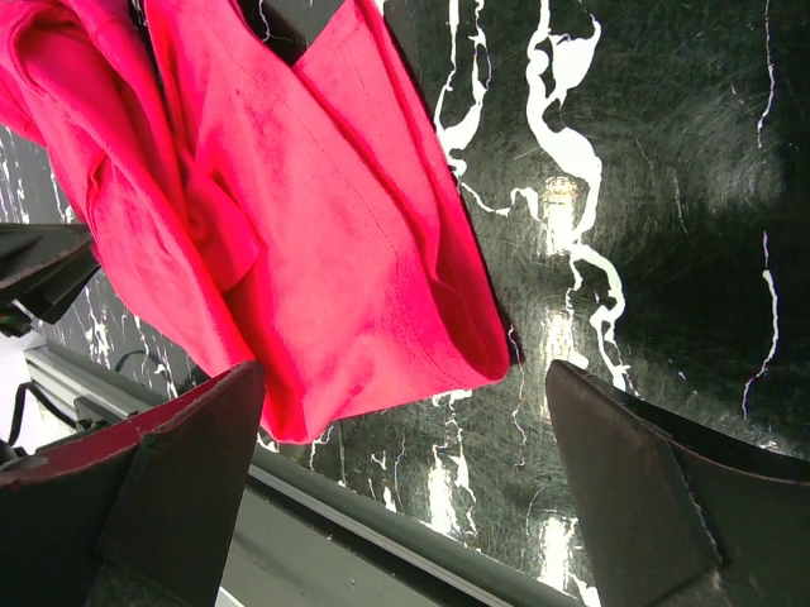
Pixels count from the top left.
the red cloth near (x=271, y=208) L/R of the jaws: Left.
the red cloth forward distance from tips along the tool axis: 116 millimeters.
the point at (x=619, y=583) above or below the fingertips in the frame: Below.
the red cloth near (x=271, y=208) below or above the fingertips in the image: Above.
